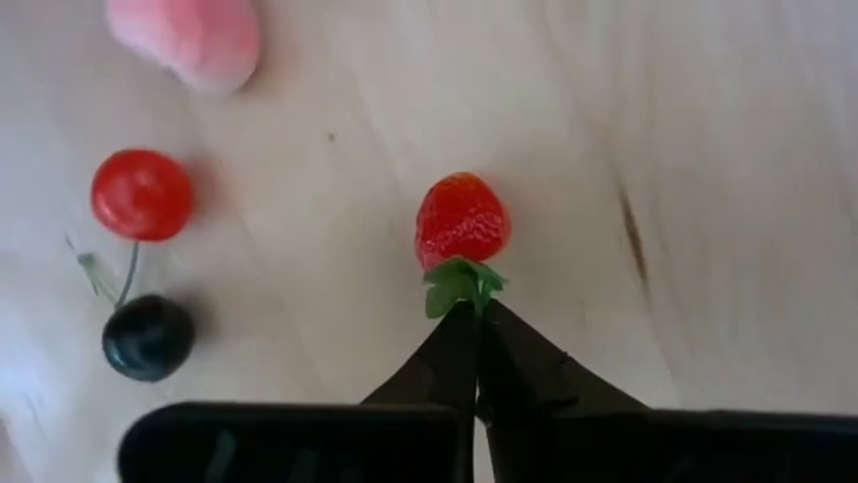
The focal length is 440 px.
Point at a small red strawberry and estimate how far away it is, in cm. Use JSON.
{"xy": [459, 222], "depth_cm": 10.3}
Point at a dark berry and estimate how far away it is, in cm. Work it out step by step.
Location: (149, 337)
Opposite edges: (118, 308), (178, 368)
Apparent span = √((178 - 118)² + (368 - 308)²) = 85 px
Physical span ≈ 2.5 cm
Depth = focal length · physical span / apparent span = 440 · 2.5 / 85 = 12.9 cm
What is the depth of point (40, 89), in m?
0.136
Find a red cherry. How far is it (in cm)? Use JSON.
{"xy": [142, 195], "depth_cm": 11.5}
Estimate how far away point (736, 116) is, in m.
0.096
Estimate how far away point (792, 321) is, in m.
0.101
